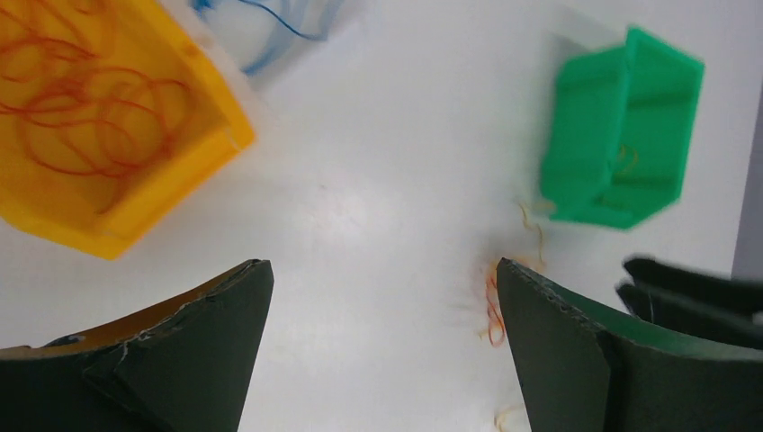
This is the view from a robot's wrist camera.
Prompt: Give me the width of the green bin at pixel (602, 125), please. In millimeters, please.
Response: roughly 136 mm

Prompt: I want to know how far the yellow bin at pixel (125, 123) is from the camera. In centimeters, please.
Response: roughly 25.6 cm

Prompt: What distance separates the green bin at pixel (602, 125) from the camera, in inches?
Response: roughly 13.9 in

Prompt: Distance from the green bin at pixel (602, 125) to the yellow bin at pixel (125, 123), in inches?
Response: roughly 15.0 in

